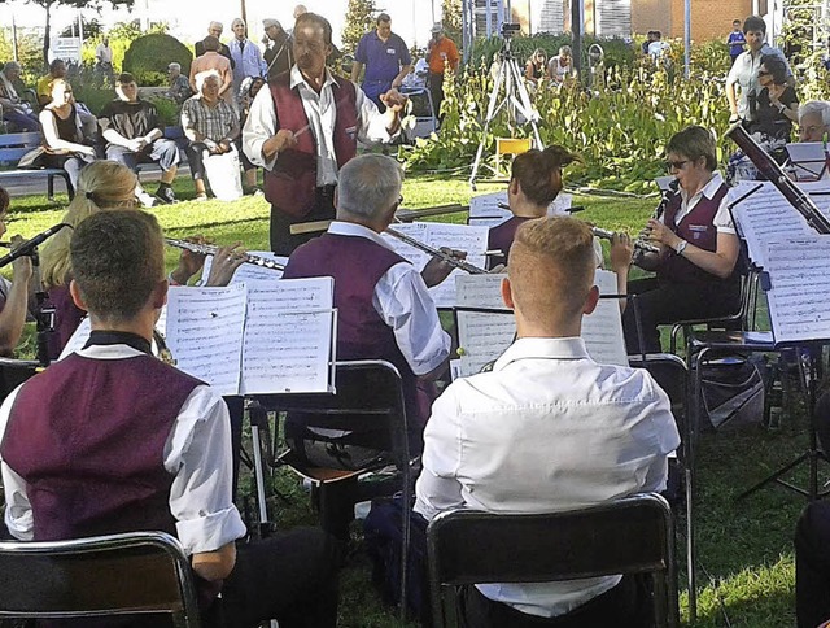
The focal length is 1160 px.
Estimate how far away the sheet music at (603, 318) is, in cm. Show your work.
Edge pixels: (596, 269), (609, 364)
Physical span ≈ 25.7 cm
Span in pixels = √((609 − 596)² + (364 − 269)²) = 96 px
Depth = focal length × physical span / span in pixels = 1160 × 25.7 / 96 = 310.5 cm
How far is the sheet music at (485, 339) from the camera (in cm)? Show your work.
Edge pixels: (465, 310), (465, 377)
Physical span ≈ 18.2 cm
Span in pixels = 377 − 310 = 67 px
Depth = focal length × physical span / span in pixels = 1160 × 18.2 / 67 = 315.1 cm
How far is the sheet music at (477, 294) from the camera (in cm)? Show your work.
Edge pixels: (454, 305), (505, 305)
Physical span ≈ 13.9 cm
Span in pixels = 505 − 454 = 51 px
Depth = focal length × physical span / span in pixels = 1160 × 13.9 / 51 = 316.2 cm
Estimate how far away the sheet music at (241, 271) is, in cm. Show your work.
Edge pixels: (202, 269), (286, 264)
Physical span ≈ 28.5 cm
Span in pixels = √((286 − 202)² + (269 − 264)²) = 84 px
Depth = focal length × physical span / span in pixels = 1160 × 28.5 / 84 = 393.6 cm
